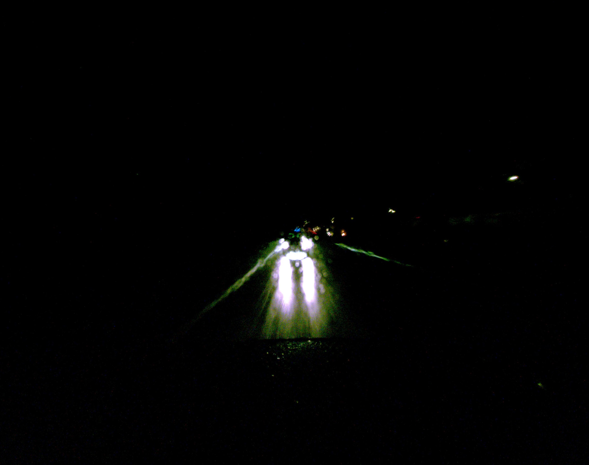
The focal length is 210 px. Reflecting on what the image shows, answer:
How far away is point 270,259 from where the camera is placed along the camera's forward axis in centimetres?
1294

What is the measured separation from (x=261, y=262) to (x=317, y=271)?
11.6 ft

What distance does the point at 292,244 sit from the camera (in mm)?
12937

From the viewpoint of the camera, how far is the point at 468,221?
2025 cm

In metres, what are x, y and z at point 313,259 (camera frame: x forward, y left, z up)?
(12.53, -1.09, -1.48)

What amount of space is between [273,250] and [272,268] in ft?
23.9

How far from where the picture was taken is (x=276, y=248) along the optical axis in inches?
767

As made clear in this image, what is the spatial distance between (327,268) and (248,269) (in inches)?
135

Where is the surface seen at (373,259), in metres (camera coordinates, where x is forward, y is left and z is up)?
(12.08, -4.53, -1.43)

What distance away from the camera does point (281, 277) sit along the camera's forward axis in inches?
302

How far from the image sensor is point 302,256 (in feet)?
42.5

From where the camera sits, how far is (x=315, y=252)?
647 inches

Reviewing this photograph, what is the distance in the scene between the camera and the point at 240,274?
7676 millimetres

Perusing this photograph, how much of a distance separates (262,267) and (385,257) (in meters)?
7.10

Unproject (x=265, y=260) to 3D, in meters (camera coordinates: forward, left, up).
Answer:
(12.01, 1.76, -1.46)

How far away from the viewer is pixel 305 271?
888 cm
